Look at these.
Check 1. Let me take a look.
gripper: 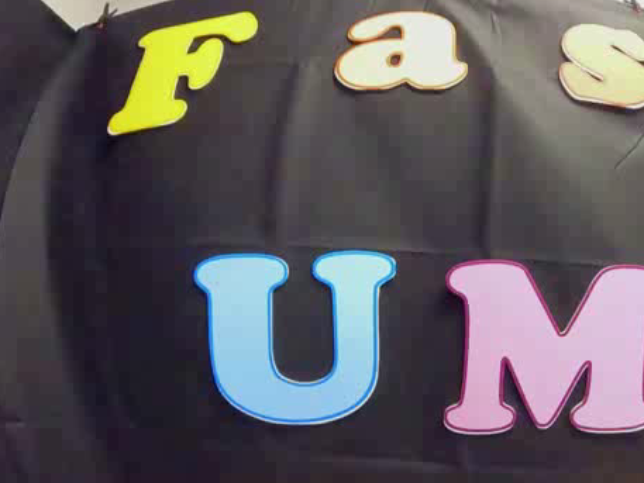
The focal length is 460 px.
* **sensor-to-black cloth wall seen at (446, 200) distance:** 26.7 inches
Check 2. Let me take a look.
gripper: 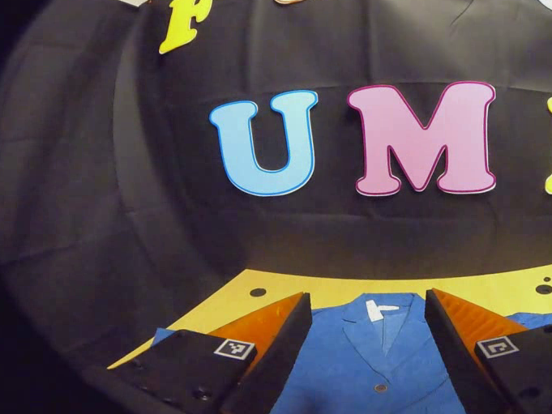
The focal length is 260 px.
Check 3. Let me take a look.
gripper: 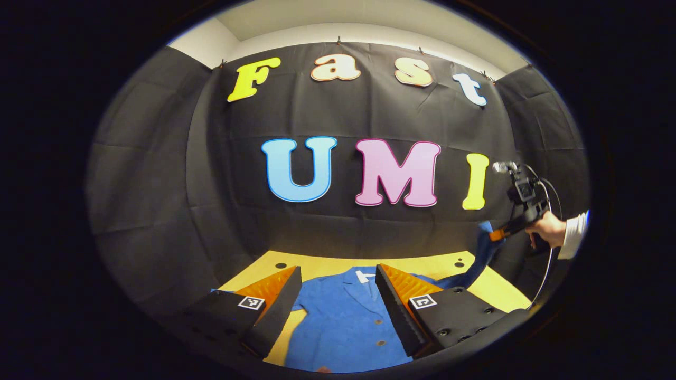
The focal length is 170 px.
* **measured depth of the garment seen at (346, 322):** 14.1 inches
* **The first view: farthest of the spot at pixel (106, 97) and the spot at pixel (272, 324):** The spot at pixel (106, 97)
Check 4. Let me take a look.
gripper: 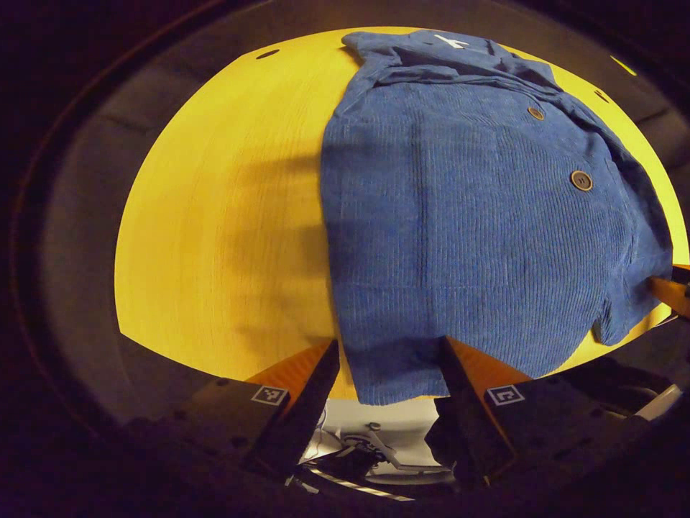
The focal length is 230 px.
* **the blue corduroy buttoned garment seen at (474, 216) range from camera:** 4.9 inches
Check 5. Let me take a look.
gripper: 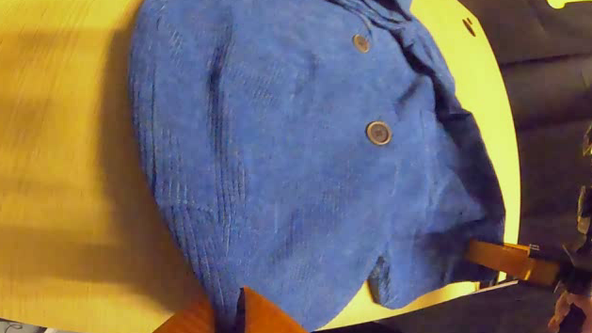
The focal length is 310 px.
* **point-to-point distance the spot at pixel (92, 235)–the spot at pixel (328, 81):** 8.5 inches
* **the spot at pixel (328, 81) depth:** 9.4 inches
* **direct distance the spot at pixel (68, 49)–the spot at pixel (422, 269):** 14.6 inches
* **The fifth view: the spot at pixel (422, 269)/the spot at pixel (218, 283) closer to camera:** The spot at pixel (218, 283)
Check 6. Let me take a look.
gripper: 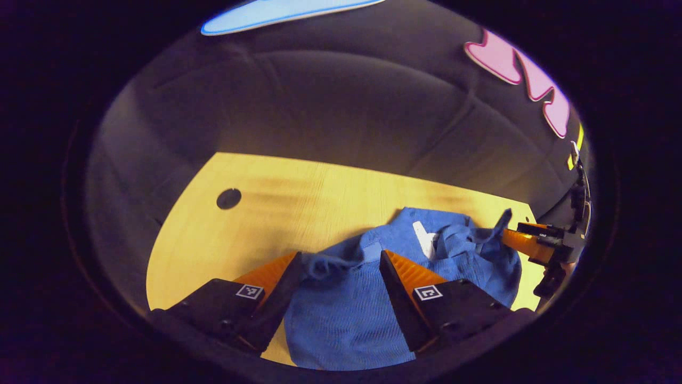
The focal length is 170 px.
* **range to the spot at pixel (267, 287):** 3.2 inches
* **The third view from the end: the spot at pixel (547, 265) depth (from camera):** 4.3 inches
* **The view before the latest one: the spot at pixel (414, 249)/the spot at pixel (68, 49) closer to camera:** The spot at pixel (68, 49)
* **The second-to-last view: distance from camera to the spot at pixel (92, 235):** 5.5 inches
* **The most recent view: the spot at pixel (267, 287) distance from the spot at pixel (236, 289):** 0.8 inches
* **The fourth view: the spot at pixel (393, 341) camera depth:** 5.3 inches
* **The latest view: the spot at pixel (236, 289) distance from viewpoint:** 2.6 inches
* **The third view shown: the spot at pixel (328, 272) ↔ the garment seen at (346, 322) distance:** 12.8 inches
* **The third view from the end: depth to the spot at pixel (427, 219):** 5.2 inches
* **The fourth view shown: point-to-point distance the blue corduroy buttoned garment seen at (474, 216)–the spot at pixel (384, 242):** 2.4 inches
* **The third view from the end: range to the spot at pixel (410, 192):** 5.3 inches
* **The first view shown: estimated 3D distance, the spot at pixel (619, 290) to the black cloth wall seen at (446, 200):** 12.5 inches
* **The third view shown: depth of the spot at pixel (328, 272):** 26.6 inches
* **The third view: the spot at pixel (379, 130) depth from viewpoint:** 24.4 inches
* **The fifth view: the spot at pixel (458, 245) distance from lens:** 11.9 inches
